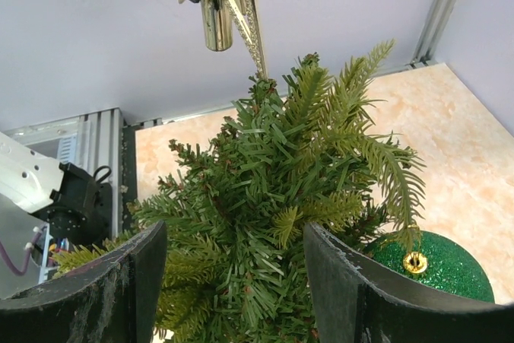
lateral delta fingertips to the green glitter ball
Answer in millimeters. Leave out the unit. Use signs: + is left.
-115

please estimate depth for the green glitter ball
Answer in millimeters. Leave out the unit.
171

